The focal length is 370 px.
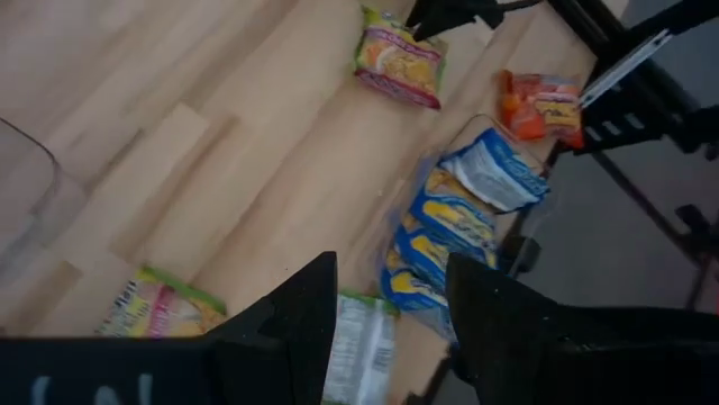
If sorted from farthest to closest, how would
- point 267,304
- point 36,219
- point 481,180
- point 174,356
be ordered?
1. point 481,180
2. point 36,219
3. point 267,304
4. point 174,356

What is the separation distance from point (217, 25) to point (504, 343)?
0.485m

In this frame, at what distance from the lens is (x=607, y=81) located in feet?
2.038

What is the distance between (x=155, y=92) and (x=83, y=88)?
68 millimetres

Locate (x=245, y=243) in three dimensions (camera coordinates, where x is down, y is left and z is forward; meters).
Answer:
(0.045, 0.138, 0.432)

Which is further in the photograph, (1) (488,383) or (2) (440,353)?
(2) (440,353)

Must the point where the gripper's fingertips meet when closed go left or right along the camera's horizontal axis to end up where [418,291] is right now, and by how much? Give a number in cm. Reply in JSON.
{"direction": "right", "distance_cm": 5.2}

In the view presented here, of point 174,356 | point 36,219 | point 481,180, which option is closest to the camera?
point 174,356

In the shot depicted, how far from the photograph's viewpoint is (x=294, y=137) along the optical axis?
0.461 meters

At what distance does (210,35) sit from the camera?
43.3 cm

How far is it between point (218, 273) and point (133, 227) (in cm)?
10.3

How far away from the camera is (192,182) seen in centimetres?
41.5

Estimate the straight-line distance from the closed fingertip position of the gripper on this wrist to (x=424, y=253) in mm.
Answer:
303

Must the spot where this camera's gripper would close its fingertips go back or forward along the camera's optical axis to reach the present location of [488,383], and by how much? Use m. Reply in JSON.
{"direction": "back", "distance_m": 0.031}

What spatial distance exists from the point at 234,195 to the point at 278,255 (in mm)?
90

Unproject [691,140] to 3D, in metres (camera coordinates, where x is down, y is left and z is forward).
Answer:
(-0.132, -0.662, 0.722)

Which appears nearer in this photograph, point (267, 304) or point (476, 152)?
point (267, 304)

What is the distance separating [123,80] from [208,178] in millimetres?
138

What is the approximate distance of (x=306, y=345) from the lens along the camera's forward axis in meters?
0.068

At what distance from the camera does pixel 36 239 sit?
36.0 centimetres

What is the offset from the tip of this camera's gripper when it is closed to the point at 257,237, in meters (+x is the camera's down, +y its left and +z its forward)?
(0.019, 0.135, 0.328)

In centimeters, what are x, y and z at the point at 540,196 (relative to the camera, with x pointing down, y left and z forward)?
(-1.2, -23.4, 47.3)

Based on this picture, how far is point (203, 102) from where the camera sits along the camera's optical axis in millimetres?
425

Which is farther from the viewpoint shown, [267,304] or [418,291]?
[418,291]

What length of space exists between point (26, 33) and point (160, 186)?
7.74 inches

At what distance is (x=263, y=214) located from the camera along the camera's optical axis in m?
0.441

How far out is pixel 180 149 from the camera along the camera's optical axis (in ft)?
1.355
